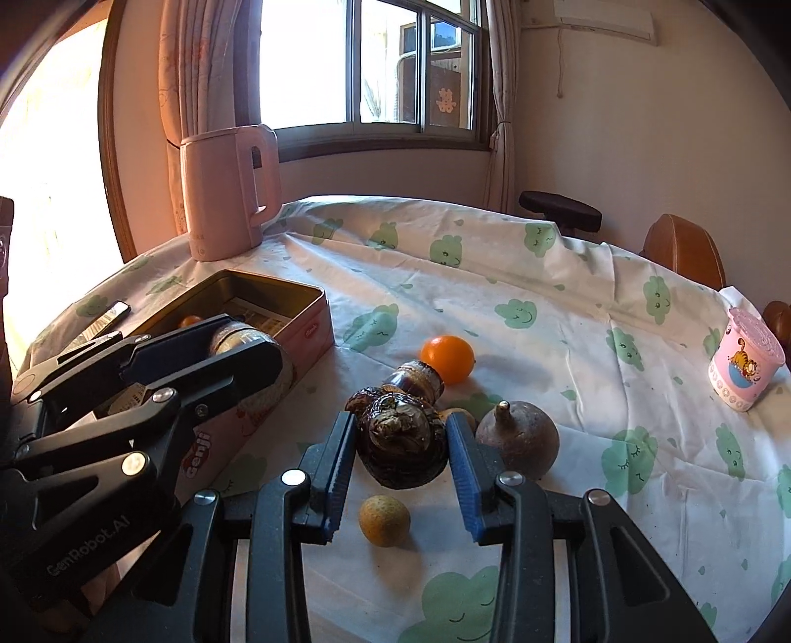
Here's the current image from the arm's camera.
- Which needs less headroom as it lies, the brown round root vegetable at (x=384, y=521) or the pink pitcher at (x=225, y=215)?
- The brown round root vegetable.
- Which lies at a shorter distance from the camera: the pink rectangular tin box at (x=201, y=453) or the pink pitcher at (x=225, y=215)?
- The pink rectangular tin box.
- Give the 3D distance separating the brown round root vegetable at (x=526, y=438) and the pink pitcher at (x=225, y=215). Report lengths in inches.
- Roughly 19.2 inches.
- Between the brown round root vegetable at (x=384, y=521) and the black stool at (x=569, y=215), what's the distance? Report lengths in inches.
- Roughly 78.2 inches.
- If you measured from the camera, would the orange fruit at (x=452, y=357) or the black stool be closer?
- The orange fruit.
